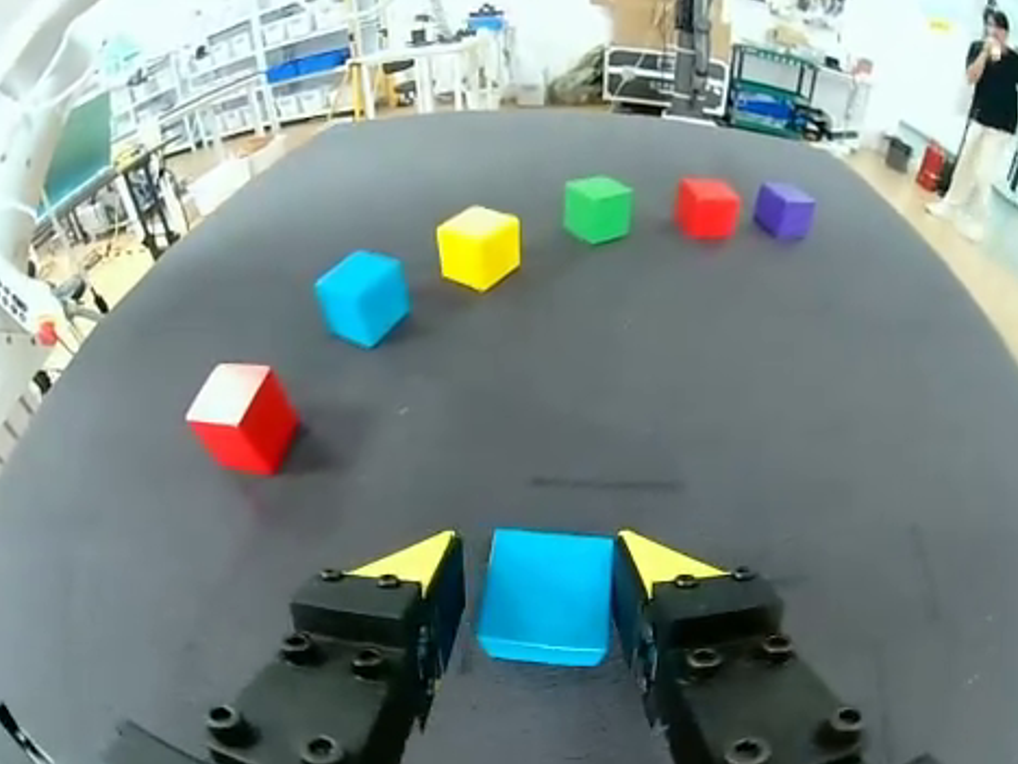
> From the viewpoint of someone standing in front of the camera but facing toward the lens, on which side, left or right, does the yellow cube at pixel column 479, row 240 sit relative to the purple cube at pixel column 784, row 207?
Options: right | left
right
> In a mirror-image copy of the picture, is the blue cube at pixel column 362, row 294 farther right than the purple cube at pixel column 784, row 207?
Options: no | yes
yes
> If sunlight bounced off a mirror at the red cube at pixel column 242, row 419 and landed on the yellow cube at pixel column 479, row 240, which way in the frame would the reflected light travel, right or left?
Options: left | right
right
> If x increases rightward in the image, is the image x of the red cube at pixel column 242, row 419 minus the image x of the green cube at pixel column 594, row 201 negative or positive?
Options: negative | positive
negative
